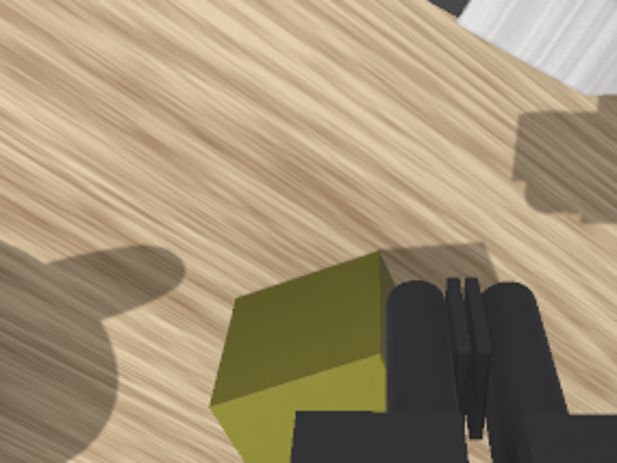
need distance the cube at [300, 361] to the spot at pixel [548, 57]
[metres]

0.071 metres

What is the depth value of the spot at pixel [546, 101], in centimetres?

15.6 centimetres

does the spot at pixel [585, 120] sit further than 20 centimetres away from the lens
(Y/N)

N

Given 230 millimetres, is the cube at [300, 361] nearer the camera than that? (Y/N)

Y

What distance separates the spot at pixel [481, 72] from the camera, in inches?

6.0 inches

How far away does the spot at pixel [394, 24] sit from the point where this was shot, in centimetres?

15.0 centimetres

